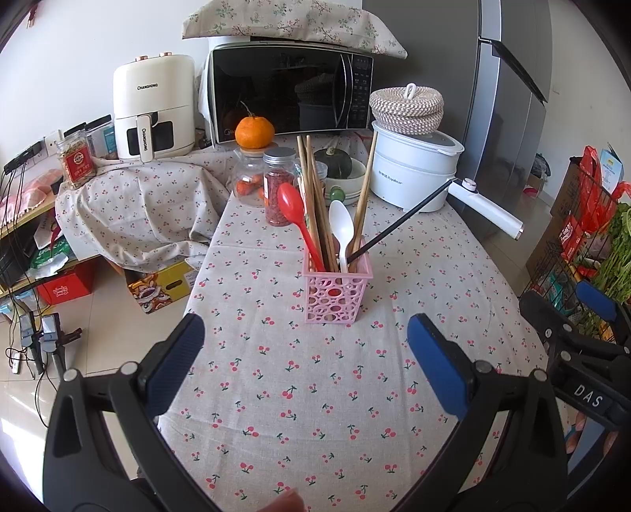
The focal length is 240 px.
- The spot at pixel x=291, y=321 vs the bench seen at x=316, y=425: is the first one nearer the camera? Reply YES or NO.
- NO
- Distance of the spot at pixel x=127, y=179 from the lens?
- about 44.8 cm
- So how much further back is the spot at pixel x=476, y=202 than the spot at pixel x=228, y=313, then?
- about 8.9 cm
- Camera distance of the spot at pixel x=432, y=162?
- about 40.8 cm
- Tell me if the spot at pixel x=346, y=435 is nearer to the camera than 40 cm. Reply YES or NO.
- YES
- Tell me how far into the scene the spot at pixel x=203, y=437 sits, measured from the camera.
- about 17.5 cm
